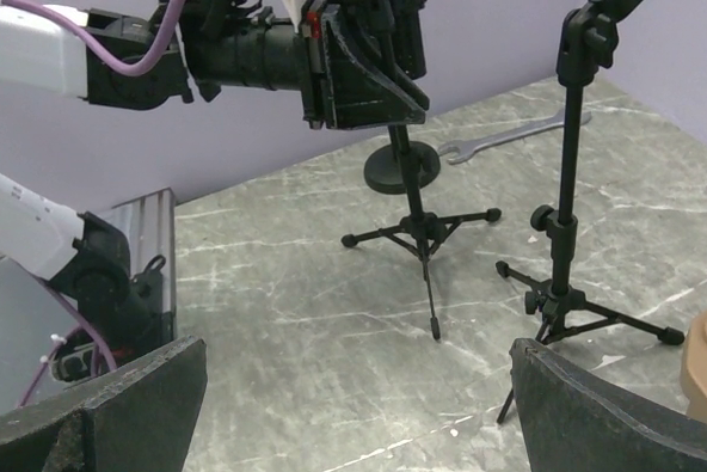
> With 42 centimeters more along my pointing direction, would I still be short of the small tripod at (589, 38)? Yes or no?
No
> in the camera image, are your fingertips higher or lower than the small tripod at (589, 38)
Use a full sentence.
In the camera image, the fingertips appear lower than the small tripod at (589, 38).
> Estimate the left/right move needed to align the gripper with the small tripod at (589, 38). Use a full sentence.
I need to move sideways to line up with the small tripod at (589, 38), and the move is 12.3 centimeters right.
